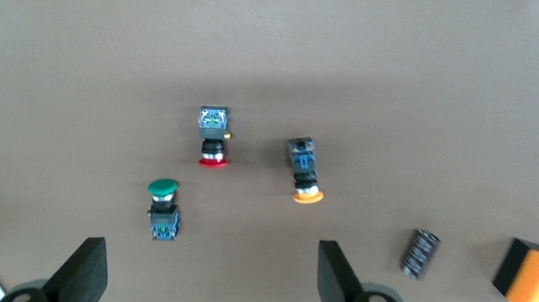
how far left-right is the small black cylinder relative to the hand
Right by 26 cm
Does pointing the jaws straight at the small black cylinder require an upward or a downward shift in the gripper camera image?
Down
